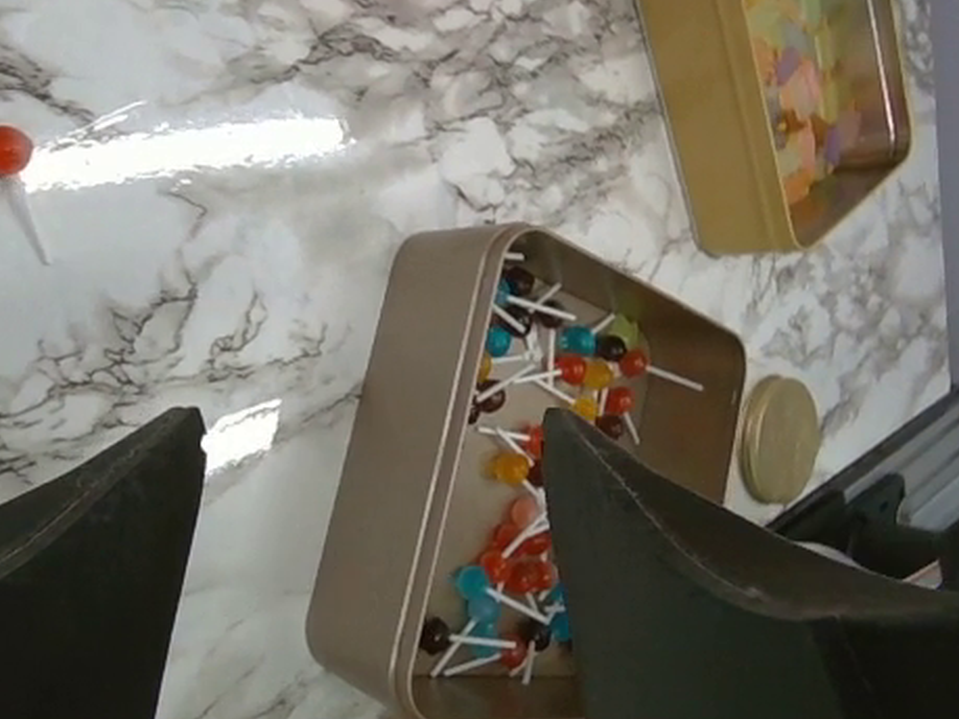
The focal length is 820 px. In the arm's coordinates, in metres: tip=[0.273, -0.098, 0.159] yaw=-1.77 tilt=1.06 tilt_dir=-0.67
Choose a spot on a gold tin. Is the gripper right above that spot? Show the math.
Gold tin: pixel (715, 34)
Going straight down, the gripper lands at: (103, 392)
Error right in the picture ≈ 0.289 m
Error up in the picture ≈ 0.171 m
Picture right, in the arm's axes = (cos(yaw), sin(yaw)) = (cos(-1.77), sin(-1.77)) = (-0.198, -0.980)
Picture up, in the arm's axes = (-sin(yaw), cos(yaw)) = (0.980, -0.198)
Move = error right · picture right + error up · picture up = 0.289 · (-0.198, -0.980) + 0.171 · (0.980, -0.198) = (0.110, -0.317) m
New position = tip + move = (0.273, -0.098) + (0.110, -0.317) = (0.383, -0.415) m
Distance to move = √(0.110² + (-0.317)²) = 0.336 m
Lined up (within 0.02 m)? 0.336 ≥ 0.02, so no
